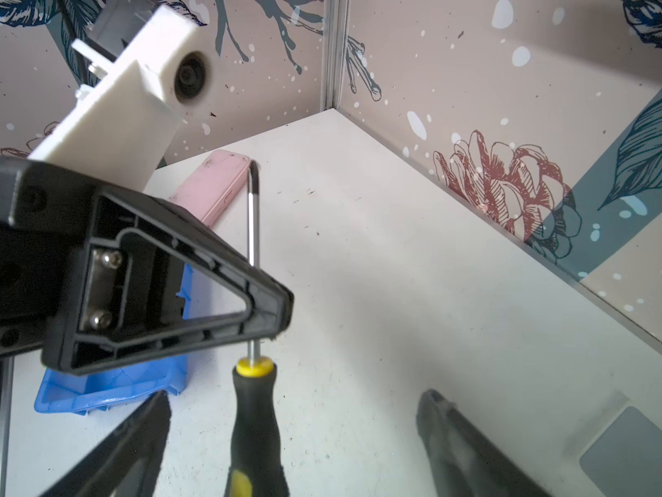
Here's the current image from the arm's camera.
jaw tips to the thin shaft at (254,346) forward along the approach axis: 2 centimeters
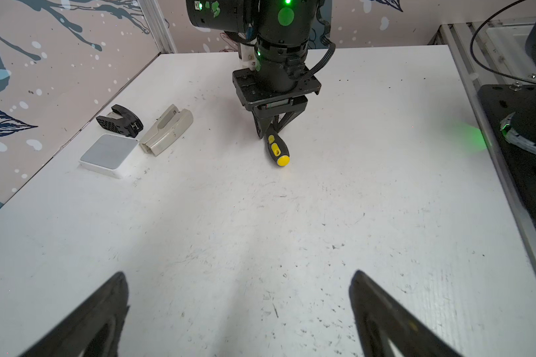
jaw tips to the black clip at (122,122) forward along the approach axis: 36 centimeters
